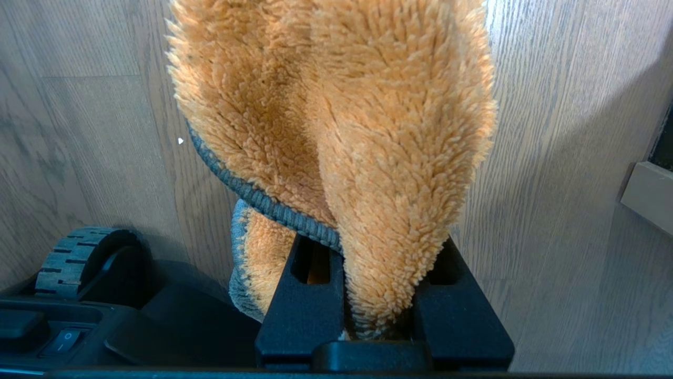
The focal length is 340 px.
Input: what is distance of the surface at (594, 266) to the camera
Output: 50.0cm
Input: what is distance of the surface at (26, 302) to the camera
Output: 33.7cm
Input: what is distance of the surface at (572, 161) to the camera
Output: 42.5cm
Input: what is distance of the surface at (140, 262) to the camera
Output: 50.1cm
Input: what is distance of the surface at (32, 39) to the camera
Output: 39.0cm
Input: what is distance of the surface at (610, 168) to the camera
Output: 43.1cm
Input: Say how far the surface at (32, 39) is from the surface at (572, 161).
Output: 67.0cm
